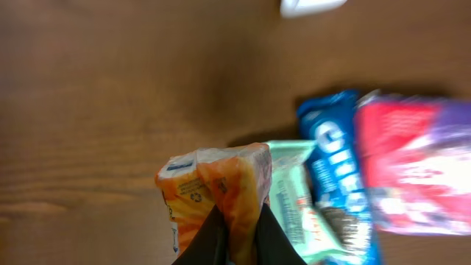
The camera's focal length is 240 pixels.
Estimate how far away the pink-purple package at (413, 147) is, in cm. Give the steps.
True size ≈ 12.2 cm
Endpoints: (413, 98), (413, 234)
Size in the image = 234 - 98 = 136 px
Depth = focal length × true size / size in the image = 240 × 12.2 / 136 = 21.5 cm
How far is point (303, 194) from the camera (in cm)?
21.4
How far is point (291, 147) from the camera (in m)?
0.236
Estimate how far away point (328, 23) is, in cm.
29.2
